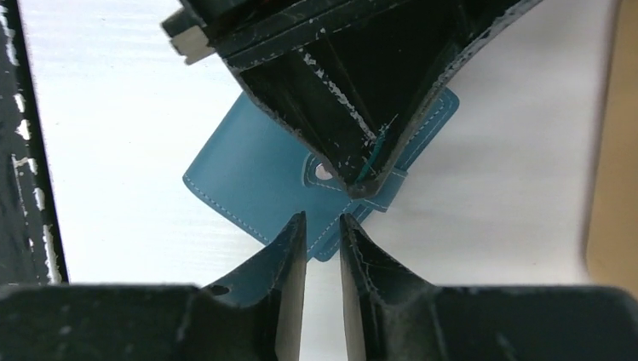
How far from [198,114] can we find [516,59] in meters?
0.146

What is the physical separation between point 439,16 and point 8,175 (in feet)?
0.663

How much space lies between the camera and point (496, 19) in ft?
0.261

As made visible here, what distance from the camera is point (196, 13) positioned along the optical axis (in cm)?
7.4

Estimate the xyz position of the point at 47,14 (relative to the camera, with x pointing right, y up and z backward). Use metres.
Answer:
(-0.115, 0.071, -0.156)

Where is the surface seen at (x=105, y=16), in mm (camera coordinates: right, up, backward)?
(-91, 70, -157)

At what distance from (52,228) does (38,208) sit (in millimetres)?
12

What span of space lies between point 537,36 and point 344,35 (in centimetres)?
10.9

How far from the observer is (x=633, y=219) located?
0.503 feet

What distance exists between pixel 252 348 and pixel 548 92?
17.5cm

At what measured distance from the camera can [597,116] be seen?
0.171 m

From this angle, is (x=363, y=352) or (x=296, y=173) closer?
(x=363, y=352)

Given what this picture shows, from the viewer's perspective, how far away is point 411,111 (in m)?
0.113

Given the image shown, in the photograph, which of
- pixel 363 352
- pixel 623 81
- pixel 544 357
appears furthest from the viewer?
pixel 623 81

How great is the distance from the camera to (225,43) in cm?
9.5

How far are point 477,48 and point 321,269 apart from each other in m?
0.139

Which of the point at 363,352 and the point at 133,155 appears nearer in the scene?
the point at 363,352

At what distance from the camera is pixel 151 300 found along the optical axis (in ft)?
0.111

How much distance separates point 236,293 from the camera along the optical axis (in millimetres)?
72

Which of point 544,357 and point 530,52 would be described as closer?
point 544,357

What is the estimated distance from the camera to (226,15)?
0.080 m

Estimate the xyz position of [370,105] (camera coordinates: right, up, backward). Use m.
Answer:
(0.017, 0.024, -0.118)

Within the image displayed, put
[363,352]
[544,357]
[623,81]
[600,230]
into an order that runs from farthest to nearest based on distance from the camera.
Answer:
[600,230], [623,81], [363,352], [544,357]
